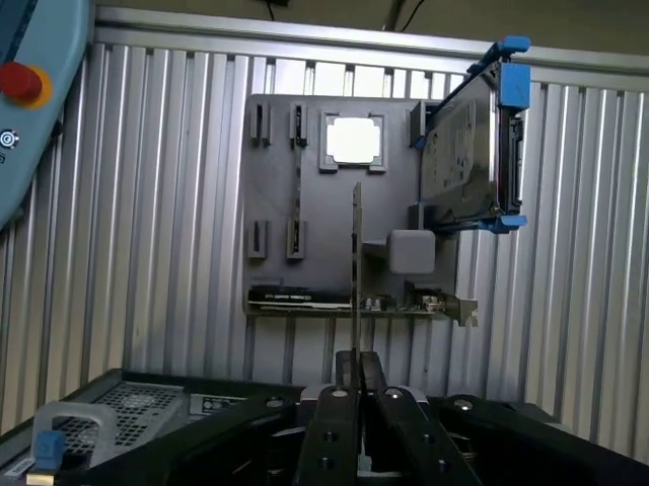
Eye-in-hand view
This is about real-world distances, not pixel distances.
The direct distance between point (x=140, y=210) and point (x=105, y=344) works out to 13.7 cm.
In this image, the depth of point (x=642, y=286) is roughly 40.4 cm.
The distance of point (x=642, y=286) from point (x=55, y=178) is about 60.2 cm.
